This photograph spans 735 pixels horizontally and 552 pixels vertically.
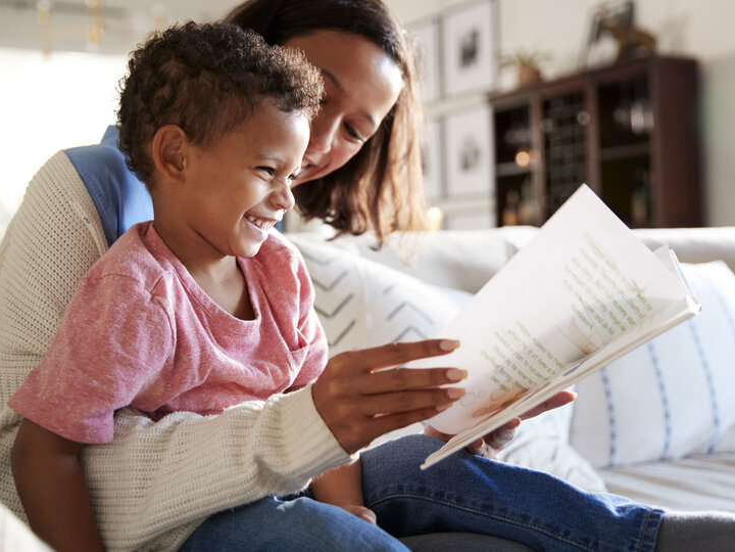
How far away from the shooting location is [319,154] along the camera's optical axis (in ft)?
4.03

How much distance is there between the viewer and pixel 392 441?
39.3 inches

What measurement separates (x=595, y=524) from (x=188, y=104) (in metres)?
0.58

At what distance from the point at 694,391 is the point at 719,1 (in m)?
2.99

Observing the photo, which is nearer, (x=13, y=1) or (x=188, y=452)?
(x=188, y=452)

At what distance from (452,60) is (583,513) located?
5.05 m

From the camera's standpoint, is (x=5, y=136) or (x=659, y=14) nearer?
(x=659, y=14)

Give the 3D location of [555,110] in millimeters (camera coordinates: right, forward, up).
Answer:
(985, 4558, 862)

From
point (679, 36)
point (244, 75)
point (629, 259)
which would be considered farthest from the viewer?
point (679, 36)

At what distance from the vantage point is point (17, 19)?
20.9 ft

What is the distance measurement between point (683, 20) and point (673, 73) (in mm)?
358

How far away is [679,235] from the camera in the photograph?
6.97ft

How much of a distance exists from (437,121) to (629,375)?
4.31 meters

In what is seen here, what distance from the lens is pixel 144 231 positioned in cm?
93

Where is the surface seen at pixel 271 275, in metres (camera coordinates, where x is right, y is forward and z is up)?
(-0.11, 1.03, 0.00)

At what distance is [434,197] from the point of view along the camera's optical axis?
5.83 metres

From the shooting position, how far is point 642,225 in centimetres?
415

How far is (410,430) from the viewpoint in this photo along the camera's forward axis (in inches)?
54.1

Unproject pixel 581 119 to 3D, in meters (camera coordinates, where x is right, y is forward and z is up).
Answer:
(1.08, 4.42, 0.79)

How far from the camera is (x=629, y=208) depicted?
4.29m

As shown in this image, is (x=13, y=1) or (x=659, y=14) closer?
(x=659, y=14)

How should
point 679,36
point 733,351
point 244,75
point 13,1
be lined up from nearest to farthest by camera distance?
point 244,75 → point 733,351 → point 679,36 → point 13,1

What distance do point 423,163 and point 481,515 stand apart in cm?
88
